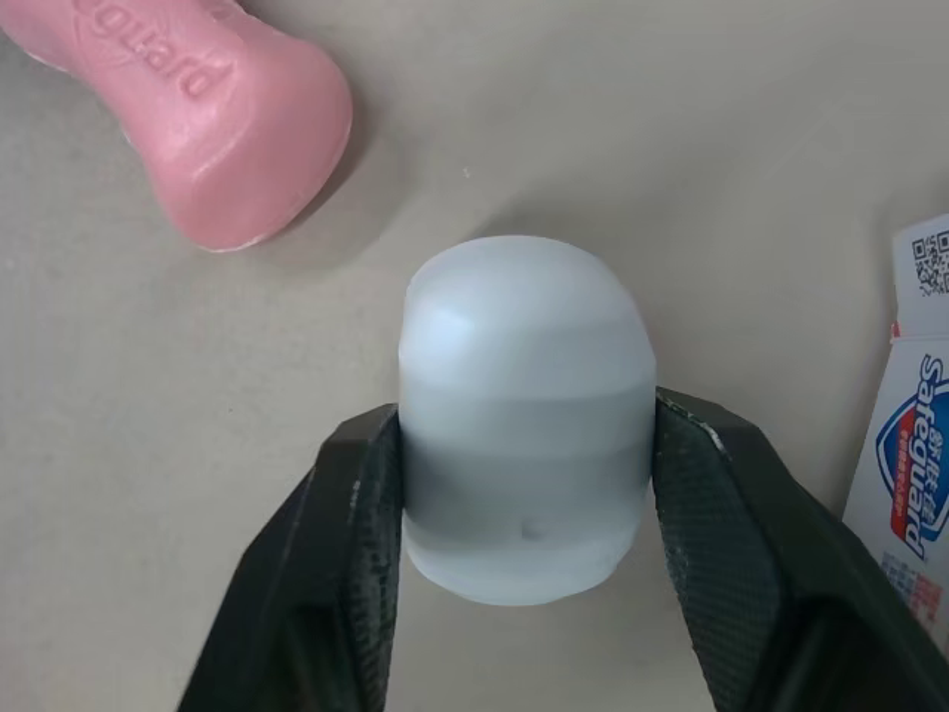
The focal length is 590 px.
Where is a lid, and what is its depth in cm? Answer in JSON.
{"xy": [528, 370], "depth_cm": 8.3}
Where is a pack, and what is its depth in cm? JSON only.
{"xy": [915, 402], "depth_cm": 9.9}
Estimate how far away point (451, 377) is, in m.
0.09
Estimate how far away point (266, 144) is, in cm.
11.2
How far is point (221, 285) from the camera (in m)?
0.13
